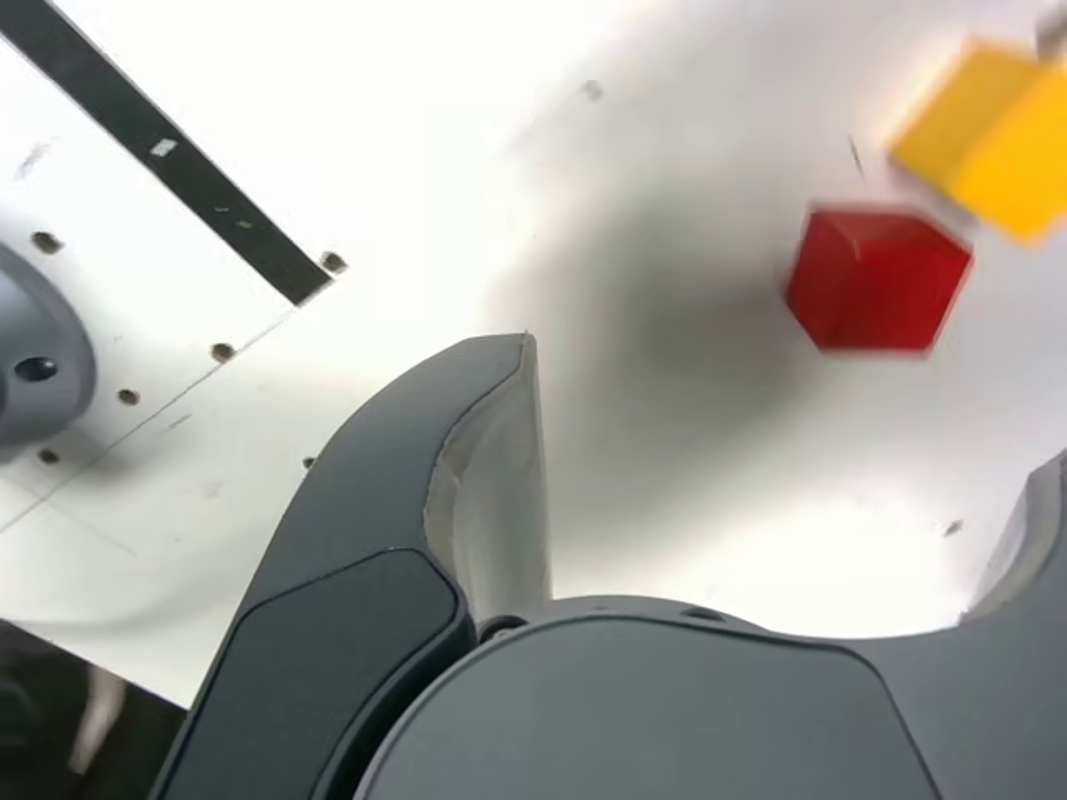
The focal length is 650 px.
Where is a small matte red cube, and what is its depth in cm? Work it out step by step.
Position in the image: (879, 274)
Endpoints: (876, 349), (881, 211)
Apparent size = sqrt((881 - 876)**2 + (349 - 211)**2) = 138 px
True size ~ 4.9 cm
Depth = focal length * true size / apparent size = 650 * 4.9 / 138 = 23.1 cm
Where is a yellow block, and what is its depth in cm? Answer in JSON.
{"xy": [987, 142], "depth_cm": 18.8}
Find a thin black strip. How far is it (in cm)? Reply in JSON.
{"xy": [45, 37], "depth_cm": 19.8}
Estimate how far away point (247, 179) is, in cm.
22.5
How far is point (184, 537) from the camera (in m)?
0.330
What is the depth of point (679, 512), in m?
0.329
